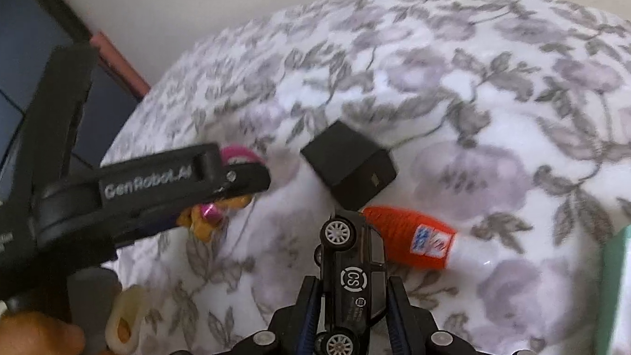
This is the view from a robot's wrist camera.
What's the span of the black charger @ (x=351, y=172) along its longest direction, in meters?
About 0.06 m.

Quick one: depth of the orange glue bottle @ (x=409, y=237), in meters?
About 0.14 m.

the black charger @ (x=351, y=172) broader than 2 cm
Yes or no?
Yes.

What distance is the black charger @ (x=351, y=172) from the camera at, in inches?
About 6 in.

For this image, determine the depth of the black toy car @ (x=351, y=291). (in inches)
About 4 in.

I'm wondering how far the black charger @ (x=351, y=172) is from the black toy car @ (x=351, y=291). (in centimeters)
About 7 cm.

